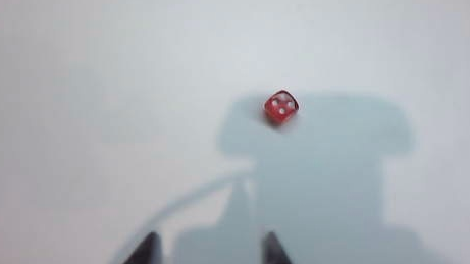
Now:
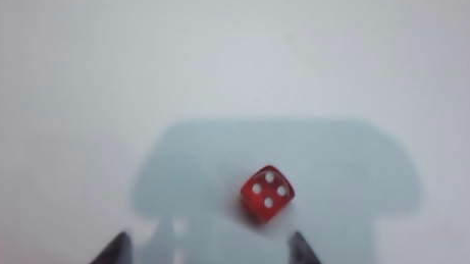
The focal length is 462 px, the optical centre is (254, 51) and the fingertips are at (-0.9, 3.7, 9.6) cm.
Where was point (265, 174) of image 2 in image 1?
[280, 95]
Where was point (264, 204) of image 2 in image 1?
[279, 112]
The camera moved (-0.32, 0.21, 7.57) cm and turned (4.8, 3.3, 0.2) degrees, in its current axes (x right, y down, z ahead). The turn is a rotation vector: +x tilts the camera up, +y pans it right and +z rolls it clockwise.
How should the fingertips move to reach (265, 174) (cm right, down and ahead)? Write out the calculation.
Same point in image 1: (280, 95)
Lens distortion: small
With the camera's turn undone = (280, 95) rotated by (-4.8, -3.3, -0.2) degrees = (254, 134)
Disparity in y = 134 - 174 = -40 px
Pixels from centre = 134 - 51 = 83 px
Depth = (focal length · move down - pixels from centre · move ahead) / disparity = (462 · 0.21 - 83 · 7.57) / (-40) = (97.02 - 628.31) / (-40) = -531.29 / (-40) = 13.3 cm
Right of the camera = (x - centre x) · depth / focal length = (265 - 254) · 13.3 / 462 = 0.3 cm
Down from the camera = (y - centre y) · depth / focal length = (174 - 51) · 13.3 / 462 = 3.5 cm
Offset = (right, down, depth) - fingertips = (0.3, 3.5, 13.3) - (-0.9, 3.7, 9.6) = (1.2, -0.2, 3.7) cm
Between the fingers? no
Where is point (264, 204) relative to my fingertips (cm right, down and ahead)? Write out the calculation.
Same point in image 1: (279, 112)
Lens distortion: small
With the camera's turn undone = (279, 112) rotated by (-4.8, -3.3, -0.2) degrees = (253, 152)
Disparity in y = 152 - 204 = -52 px
Pixels from centre = 152 - 51 = 101 px
Depth = (focal length · move down - pixels from centre · move ahead) / disparity = (462 · 0.21 - 101 · 7.57) / (-52) = (97.02 - 764.57) / (-52) = -667.55 / (-52) = 12.8 cm
Right of the camera = (x - centre x) · depth / focal length = (264 - 254) · 12.8 / 462 = 0.3 cm
Down from the camera = (y - centre y) · depth / focal length = (204 - 51) · 12.8 / 462 = 4.2 cm
Offset = (right, down, depth) - fingertips = (0.3, 4.2, 12.8) - (-0.9, 3.7, 9.6) = (1.2, 0.5, 3.2) cm
Between the fingers? no
